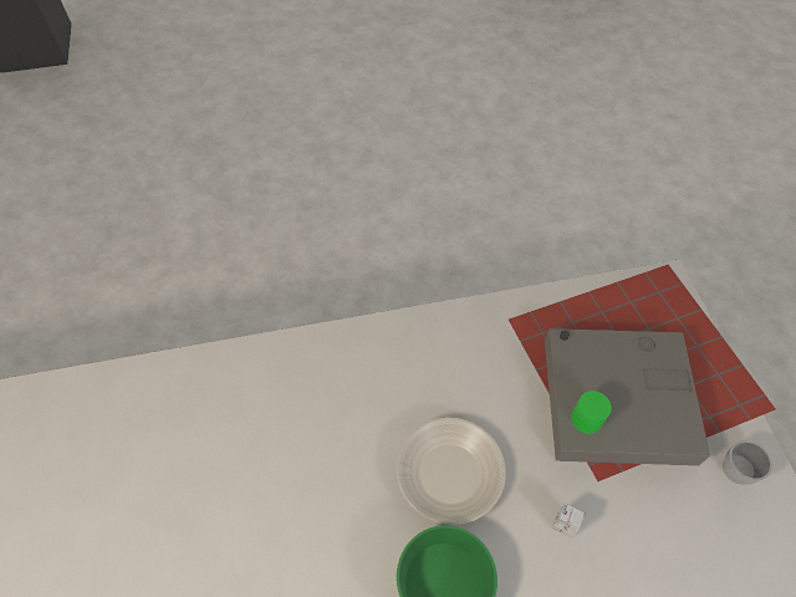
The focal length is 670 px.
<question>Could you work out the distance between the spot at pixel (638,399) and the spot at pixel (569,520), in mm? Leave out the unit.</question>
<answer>207</answer>
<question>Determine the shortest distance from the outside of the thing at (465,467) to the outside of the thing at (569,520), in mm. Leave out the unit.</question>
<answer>76</answer>
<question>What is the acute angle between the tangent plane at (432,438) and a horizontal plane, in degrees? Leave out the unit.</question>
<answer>34</answer>
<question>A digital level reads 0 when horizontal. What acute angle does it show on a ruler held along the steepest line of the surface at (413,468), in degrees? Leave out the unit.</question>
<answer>32</answer>
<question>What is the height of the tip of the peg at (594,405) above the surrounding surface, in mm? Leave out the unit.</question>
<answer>44</answer>
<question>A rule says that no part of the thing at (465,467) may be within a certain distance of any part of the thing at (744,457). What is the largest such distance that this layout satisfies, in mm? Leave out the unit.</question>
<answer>297</answer>
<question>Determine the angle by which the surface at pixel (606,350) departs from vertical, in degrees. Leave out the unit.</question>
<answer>90</answer>
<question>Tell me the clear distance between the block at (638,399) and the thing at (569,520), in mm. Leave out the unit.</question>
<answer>72</answer>
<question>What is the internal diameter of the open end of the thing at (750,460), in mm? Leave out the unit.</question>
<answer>49</answer>
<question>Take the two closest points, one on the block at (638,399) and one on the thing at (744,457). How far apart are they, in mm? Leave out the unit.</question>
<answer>26</answer>
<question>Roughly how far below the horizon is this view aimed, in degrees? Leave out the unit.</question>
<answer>57</answer>
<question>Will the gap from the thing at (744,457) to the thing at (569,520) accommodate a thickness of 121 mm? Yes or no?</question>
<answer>Yes.</answer>
